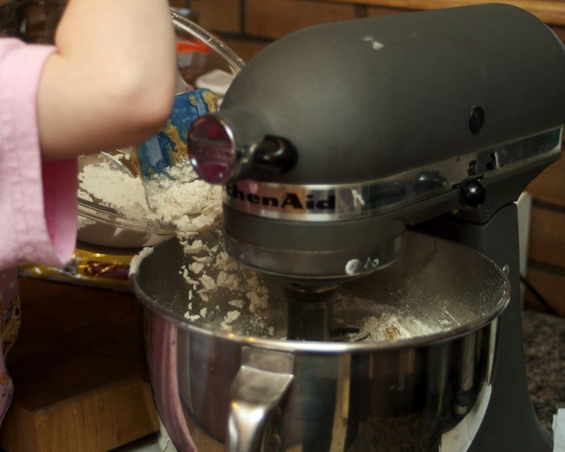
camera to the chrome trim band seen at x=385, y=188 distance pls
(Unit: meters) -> About 0.635 meters
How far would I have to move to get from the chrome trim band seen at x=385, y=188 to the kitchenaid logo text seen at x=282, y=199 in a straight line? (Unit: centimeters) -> About 6.1 centimeters
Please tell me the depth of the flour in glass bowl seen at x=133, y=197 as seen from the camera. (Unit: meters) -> About 0.830 meters
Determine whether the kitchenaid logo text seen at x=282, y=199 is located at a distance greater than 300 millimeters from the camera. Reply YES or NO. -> YES
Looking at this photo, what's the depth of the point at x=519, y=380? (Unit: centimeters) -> About 78.7 centimeters
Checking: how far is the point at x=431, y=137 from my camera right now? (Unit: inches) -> About 25.5 inches
